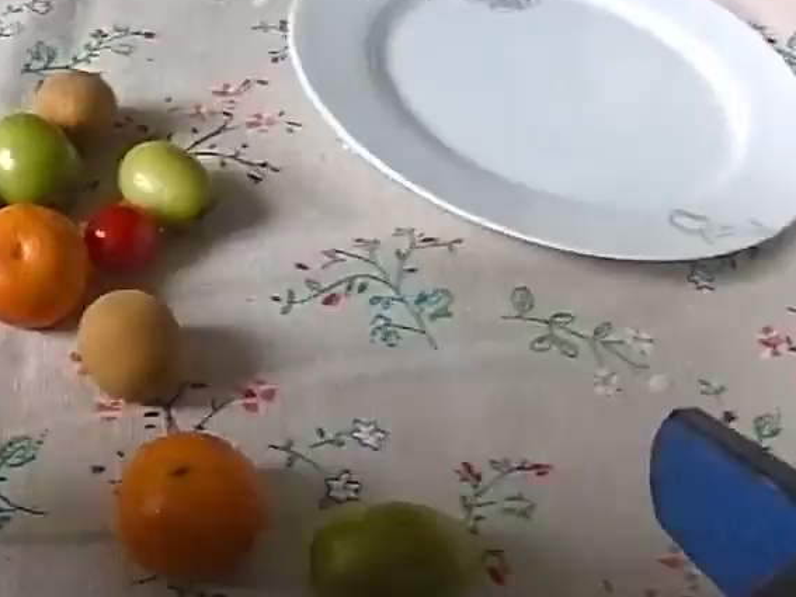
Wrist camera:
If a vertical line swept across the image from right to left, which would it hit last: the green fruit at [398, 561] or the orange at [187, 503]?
the orange
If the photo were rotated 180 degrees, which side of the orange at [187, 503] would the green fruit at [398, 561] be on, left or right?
left
